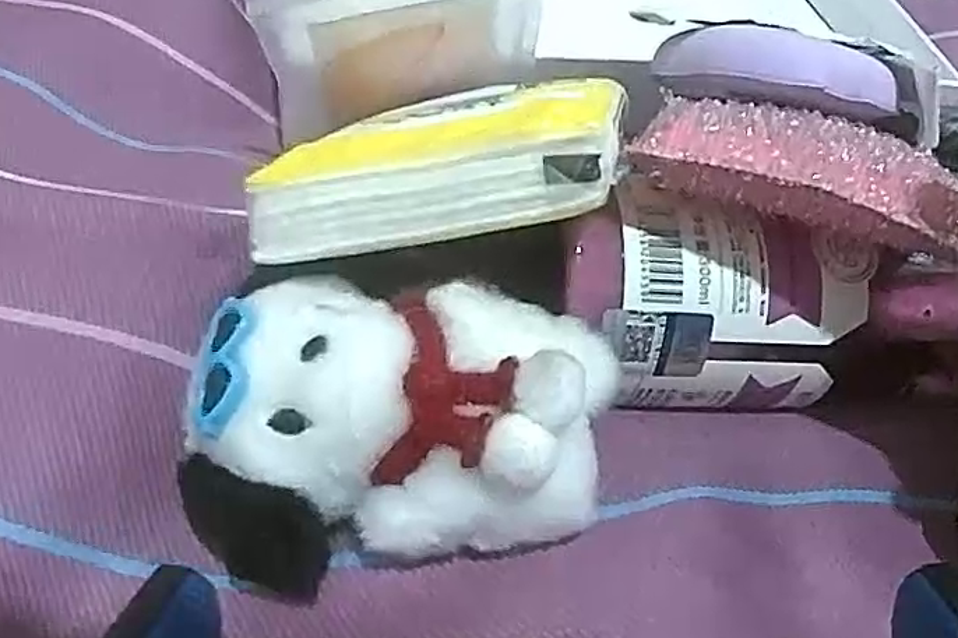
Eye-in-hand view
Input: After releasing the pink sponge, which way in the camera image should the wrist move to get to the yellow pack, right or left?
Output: left
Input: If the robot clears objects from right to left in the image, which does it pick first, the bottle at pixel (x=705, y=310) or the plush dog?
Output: the bottle
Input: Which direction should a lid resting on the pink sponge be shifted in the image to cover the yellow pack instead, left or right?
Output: left
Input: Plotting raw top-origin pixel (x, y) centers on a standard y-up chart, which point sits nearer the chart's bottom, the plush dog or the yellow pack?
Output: the yellow pack
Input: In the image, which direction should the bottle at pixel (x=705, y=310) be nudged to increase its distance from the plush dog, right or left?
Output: right
